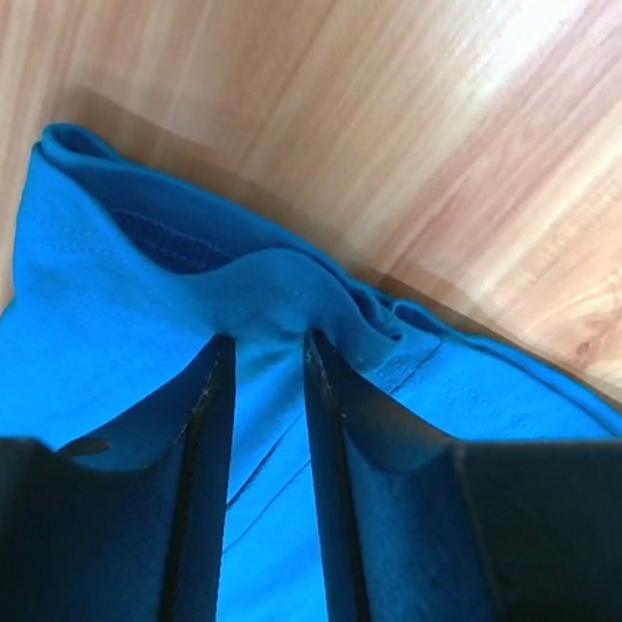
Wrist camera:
<question>What advance is still needed to bring the fingertips level with the blue cloth at pixel <137, 265>?</question>
<answer>0.6 centimetres</answer>
<question>Could you work out how far sideways the hand has to go to line up with the blue cloth at pixel <137, 265>?</question>
<answer>3.1 centimetres left</answer>
